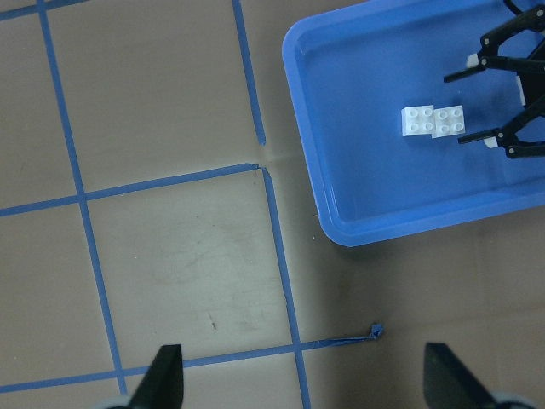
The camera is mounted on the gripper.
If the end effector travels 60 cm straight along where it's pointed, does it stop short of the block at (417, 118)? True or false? false
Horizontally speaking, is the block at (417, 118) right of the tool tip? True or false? true
